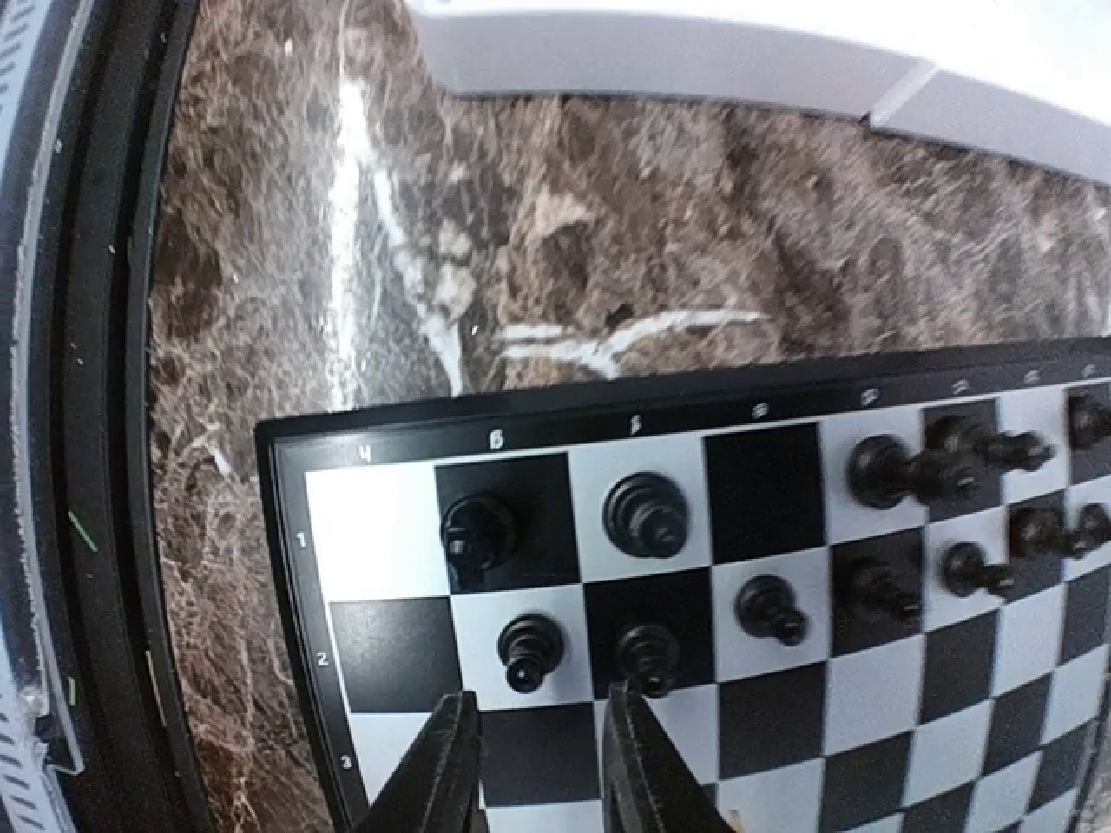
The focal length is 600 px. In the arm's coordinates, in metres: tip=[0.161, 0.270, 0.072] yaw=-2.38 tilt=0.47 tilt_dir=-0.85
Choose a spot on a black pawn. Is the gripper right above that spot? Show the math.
Black pawn: at (766, 599)
Where the gripper would land: (539, 661)
Gap right in the picture ≈ 0.054 m
Gap up in the picture ≈ 0.010 m
Picture right, in the arm's axes = (cos(yaw), sin(yaw)) = (cos(-2.38), sin(-2.38)) = (-0.724, -0.690)
Picture up, in the arm's axes = (-sin(yaw), cos(yaw)) = (0.690, -0.724)
Move = gap right · picture right + gap up · picture up = 0.054 · (-0.724, -0.690) + 0.010 · (0.690, -0.724) = (-0.032, -0.044) m
New position = tip + move = (0.161, 0.270) + (-0.032, -0.044) = (0.129, 0.226) m
Length of the move = √((-0.032)² + (-0.044)²) = 0.054 m
Lined up (within 0.02 m)? 0.054 ≥ 0.02, so no
